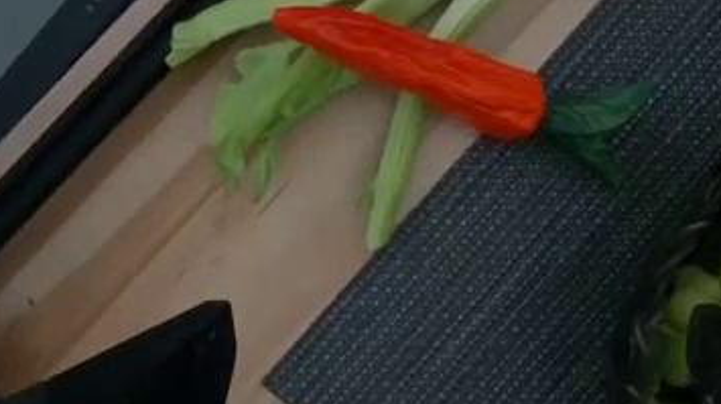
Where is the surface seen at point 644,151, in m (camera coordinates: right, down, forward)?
(0.167, -0.030, 0.374)

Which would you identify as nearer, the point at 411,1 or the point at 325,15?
the point at 325,15

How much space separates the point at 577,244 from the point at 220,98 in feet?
0.717

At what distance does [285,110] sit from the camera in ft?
1.161

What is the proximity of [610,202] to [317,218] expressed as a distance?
17.1 centimetres

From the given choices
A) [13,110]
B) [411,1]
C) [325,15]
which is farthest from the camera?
[13,110]

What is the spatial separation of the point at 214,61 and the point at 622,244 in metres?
0.259

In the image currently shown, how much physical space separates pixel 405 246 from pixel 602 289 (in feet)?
0.389

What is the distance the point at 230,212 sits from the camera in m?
0.385

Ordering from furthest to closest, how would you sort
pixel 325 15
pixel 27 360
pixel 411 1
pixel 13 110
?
pixel 13 110 → pixel 27 360 → pixel 411 1 → pixel 325 15

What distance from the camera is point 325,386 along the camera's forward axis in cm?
38.1

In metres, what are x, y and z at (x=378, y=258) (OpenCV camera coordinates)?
(0.011, 0.033, 0.381)

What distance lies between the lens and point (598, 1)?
0.377 meters

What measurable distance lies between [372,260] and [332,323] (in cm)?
4.3

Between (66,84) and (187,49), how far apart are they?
7.7 cm

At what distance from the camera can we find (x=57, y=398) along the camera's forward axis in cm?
7.3

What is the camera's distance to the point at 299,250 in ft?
1.257

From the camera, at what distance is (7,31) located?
1.237 metres

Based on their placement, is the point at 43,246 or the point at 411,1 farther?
the point at 43,246

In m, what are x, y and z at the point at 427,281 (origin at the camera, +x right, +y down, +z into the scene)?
(0.039, 0.046, 0.379)

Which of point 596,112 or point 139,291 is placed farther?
point 139,291

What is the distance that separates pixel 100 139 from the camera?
387 millimetres

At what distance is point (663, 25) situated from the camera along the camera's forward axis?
0.375 meters
